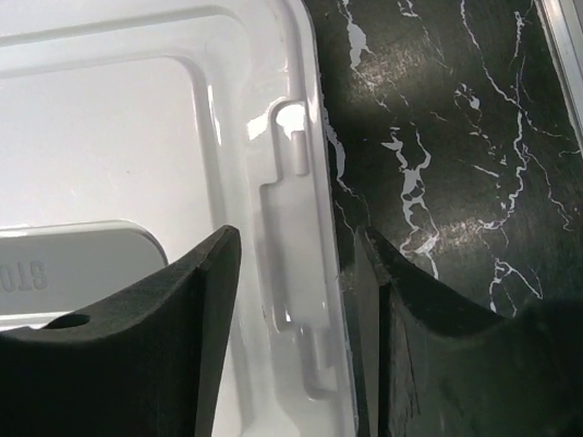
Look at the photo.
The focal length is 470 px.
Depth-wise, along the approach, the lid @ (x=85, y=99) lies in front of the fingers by 4.9 centimetres.
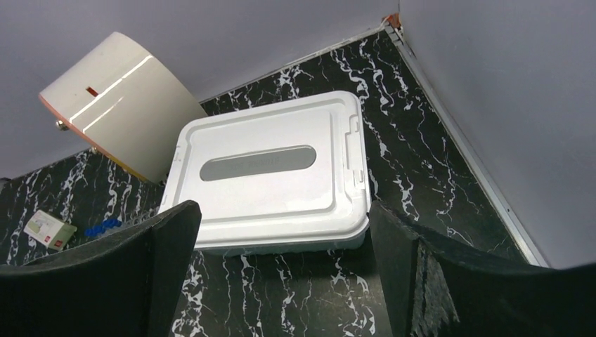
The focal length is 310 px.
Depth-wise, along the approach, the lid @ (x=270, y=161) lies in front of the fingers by 18.9 centimetres.
